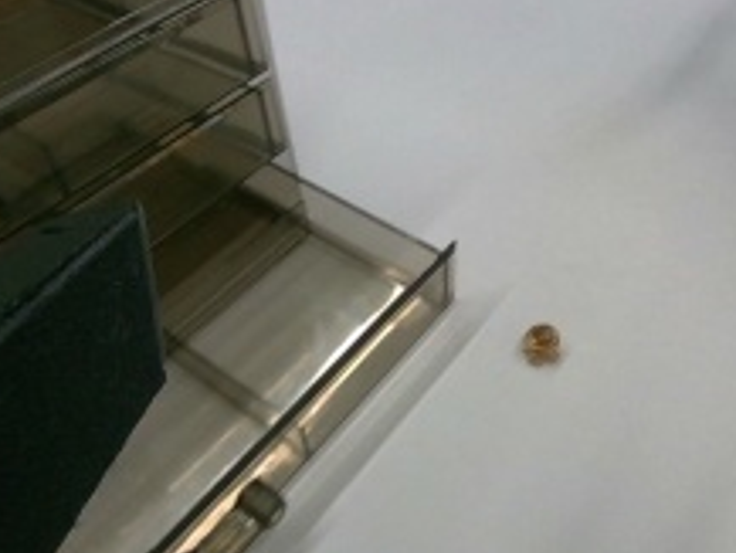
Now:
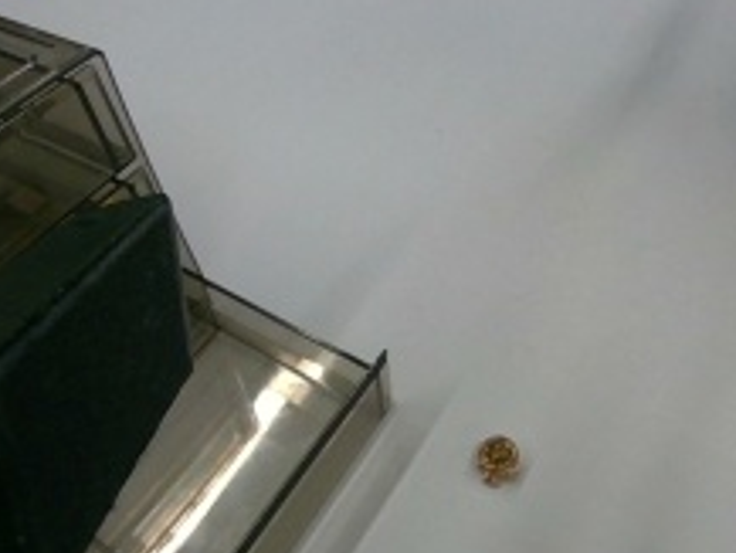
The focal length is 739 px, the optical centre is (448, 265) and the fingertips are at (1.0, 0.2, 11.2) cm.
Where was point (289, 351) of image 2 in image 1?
[371, 246]
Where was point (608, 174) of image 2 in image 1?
[650, 140]
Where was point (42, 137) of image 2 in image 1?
[183, 48]
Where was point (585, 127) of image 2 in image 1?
[632, 102]
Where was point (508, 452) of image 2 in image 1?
[551, 337]
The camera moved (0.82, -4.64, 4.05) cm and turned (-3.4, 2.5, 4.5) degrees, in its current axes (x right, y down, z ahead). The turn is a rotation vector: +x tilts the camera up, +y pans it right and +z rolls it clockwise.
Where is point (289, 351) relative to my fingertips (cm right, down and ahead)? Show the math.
In image 1: (371, 246)
Lens distortion: small
Corrected for the turn = (371, 246) rotated by (3.4, -2.5, -4.5) degrees = (335, 209)
Disparity in y = 209 − 351 = -142 px
Pixels from centre = 209 − 265 = -56 px
Depth = (focal length × move down − pixels from centre × move ahead) / disparity = (739 × (-4.64) − (-56) × 4.05) / (-142) = (-3428.96 − (-226.8)) / (-142) = -3202.16 / (-142) = 22.6 cm
Right of the camera = (x − centre x) × depth / focal length = (289 − 448) × 22.6 / 739 = -4.9 cm
Down from the camera = (y − centre y) × depth / focal length = (351 − 265) × 22.6 / 739 = 2.6 cm
Offset = (right, down, depth) − fingertips = (-4.9, 2.6, 22.6) − (1.0, 0.2, 11.2) = (-5.9, 2.4, 11.4) cm
Between the fingers? no
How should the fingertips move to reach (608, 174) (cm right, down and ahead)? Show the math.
In image 1: (650, 140)
Lens distortion: small
Corrected for the turn = (650, 140) rotated by (3.4, -2.5, -4.5) degrees = (606, 82)
Disparity in y = 82 − 174 = -92 px
Pixels from centre = 82 − 265 = -183 px
Depth = (focal length × move down − pixels from centre × move ahead) / disparity = (739 × (-4.64) − (-183) × 4.05) / (-92) = (-3428.96 − (-741.15)) / (-92) = -2687.81 / (-92) = 29.2 cm
Right of the camera = (x − centre x) × depth / focal length = (608 − 448) × 29.2 / 739 = 6.3 cm
Down from the camera = (y − centre y) × depth / focal length = (174 − 265) × 29.2 / 739 = -3.6 cm
Offset = (right, down, depth) − fingertips = (6.3, -3.6, 29.2) − (1.0, 0.2, 11.2) = (5.3, -3.8, 18.0) cm
Between the fingers? no
